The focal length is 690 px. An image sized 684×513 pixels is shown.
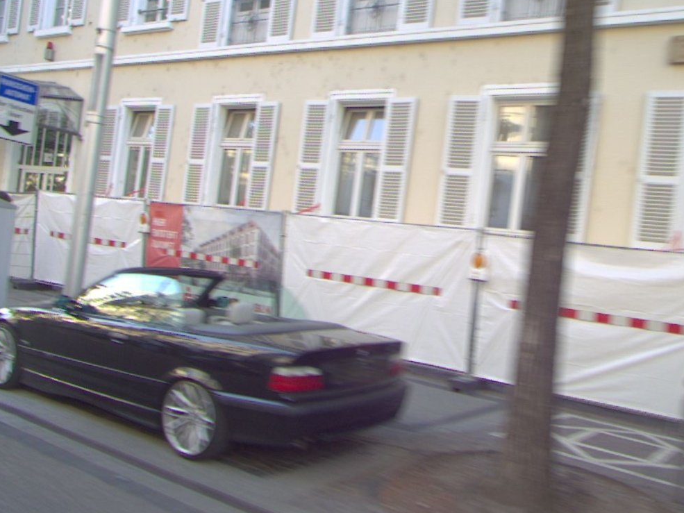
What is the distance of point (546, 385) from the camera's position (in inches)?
173

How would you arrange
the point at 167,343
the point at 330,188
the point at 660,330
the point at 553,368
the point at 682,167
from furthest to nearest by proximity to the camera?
the point at 330,188
the point at 682,167
the point at 660,330
the point at 167,343
the point at 553,368

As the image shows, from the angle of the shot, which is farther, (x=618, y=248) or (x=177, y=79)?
(x=177, y=79)

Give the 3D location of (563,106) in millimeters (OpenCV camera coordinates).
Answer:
(1437, -940, 4311)

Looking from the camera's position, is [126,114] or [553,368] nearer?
[553,368]

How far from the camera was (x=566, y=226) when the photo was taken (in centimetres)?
433

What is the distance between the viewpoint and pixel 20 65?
18.4 metres

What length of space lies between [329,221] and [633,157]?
439 cm

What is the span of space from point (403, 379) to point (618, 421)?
3.30 m

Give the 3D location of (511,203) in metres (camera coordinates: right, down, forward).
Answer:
(2.42, -0.73, 9.60)

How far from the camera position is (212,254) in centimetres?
1198

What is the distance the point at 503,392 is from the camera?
28.6 feet

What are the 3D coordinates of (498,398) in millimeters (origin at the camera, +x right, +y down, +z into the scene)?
(1915, 1682, 8172)

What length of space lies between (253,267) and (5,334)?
4.72m

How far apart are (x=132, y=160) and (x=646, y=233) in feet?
37.0

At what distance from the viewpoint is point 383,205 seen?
35.3 feet

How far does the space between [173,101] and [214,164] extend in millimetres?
1764

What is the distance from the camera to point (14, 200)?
52.6 feet

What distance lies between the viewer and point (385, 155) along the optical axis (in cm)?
1080

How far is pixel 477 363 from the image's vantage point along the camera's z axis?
8504mm

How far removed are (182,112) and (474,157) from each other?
267 inches

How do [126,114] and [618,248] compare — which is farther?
[126,114]

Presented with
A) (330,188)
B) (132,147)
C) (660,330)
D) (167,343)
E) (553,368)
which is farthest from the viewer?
(132,147)
